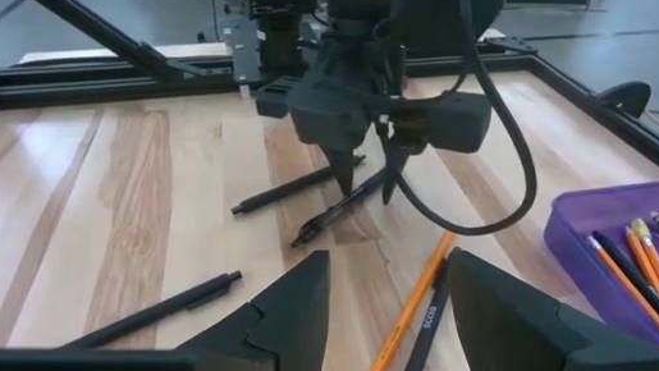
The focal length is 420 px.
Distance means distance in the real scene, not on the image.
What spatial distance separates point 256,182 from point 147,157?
0.397 ft

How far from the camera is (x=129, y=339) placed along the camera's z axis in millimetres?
269

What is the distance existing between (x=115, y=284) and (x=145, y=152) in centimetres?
17.1

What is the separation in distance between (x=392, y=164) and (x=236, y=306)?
0.157m

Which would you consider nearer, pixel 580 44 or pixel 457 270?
pixel 457 270

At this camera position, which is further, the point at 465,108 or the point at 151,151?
the point at 151,151

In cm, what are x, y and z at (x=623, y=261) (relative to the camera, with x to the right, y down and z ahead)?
(22.6, 5.8, 30.3)

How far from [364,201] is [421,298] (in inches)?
4.48

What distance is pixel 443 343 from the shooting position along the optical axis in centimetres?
26.4

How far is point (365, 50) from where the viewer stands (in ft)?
0.936

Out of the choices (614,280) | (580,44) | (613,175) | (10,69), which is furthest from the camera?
(580,44)

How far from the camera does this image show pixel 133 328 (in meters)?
0.273

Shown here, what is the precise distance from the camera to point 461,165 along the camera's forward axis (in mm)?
421

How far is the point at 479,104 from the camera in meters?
0.290

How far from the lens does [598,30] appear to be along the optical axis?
337.5 centimetres

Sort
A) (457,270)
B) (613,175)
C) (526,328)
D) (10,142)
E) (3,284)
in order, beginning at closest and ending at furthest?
(526,328) → (457,270) → (3,284) → (613,175) → (10,142)

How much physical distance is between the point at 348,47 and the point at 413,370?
21.4 cm

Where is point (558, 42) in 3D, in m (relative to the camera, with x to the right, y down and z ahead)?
(1.789, -1.113, 3.164)

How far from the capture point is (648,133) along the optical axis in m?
0.446

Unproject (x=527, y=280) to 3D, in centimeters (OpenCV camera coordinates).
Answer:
(15.0, 7.2, 30.4)

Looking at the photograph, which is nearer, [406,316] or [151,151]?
[406,316]

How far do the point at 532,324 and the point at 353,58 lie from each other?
0.251 metres

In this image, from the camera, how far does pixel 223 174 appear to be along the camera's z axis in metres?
0.408
